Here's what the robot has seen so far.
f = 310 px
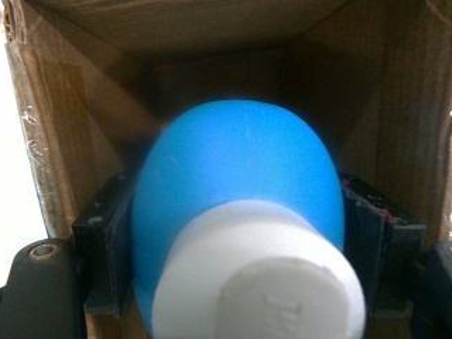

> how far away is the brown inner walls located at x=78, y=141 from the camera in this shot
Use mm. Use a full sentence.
The distance from the camera to the brown inner walls located at x=78, y=141 comes out to 87 mm.
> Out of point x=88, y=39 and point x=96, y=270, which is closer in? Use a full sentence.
Between point x=88, y=39 and point x=96, y=270, the lens is nearest to point x=96, y=270.
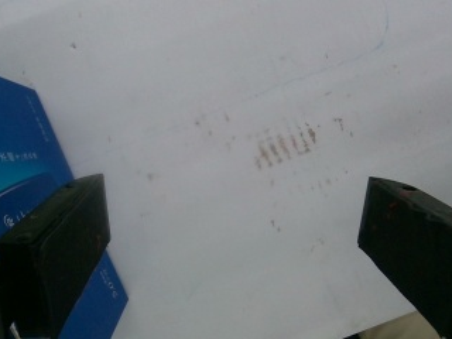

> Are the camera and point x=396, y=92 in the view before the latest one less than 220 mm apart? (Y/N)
Y
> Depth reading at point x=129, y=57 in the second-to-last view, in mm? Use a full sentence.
The camera sees point x=129, y=57 in the second-to-last view at a depth of 146 mm.
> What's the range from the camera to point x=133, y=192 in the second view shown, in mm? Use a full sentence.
The distance from the camera to point x=133, y=192 in the second view shown comes out to 320 mm.
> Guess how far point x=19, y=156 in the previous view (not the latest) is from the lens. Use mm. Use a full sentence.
The distance between the lens and point x=19, y=156 in the previous view (not the latest) is 235 mm.
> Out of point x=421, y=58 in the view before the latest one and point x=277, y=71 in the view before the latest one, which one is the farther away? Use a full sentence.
Of point x=421, y=58 in the view before the latest one and point x=277, y=71 in the view before the latest one, the one farther from the camera is point x=277, y=71 in the view before the latest one.
